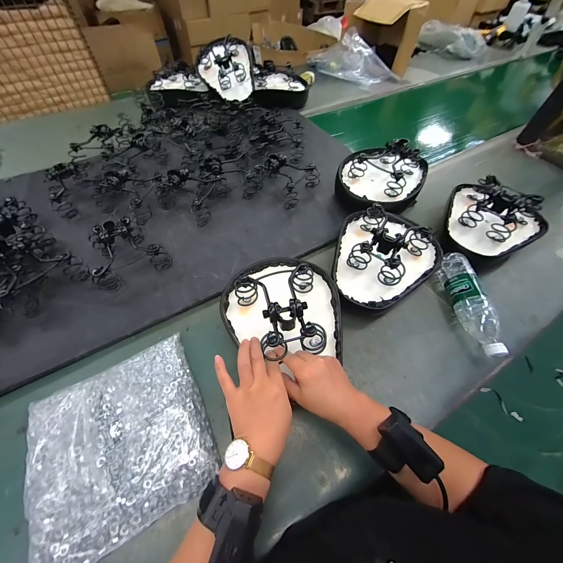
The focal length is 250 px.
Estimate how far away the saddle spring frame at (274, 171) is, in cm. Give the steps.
Opposite edges: (245, 176), (319, 181)
Actual size ≈ 21.1 cm
Size in the image = sqrt((319 - 245)^2 + (181 - 176)^2) = 74 px
Depth = focal length * actual size / size in the image = 250 * 21.1 / 74 = 71.3 cm
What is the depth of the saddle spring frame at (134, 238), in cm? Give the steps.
Opposite edges: (92, 281), (166, 251)
Actual size ≈ 18.1 cm
Size in the image = sqrt((166 - 92)^2 + (281 - 251)^2) = 80 px
Depth = focal length * actual size / size in the image = 250 * 18.1 / 80 = 56.6 cm
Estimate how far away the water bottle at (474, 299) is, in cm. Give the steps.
Opposite edges: (445, 254), (501, 356)
Actual size ≈ 24.6 cm
Size in the image = sqrt((501 - 445)^2 + (356 - 254)^2) = 116 px
Depth = focal length * actual size / size in the image = 250 * 24.6 / 116 = 53.0 cm
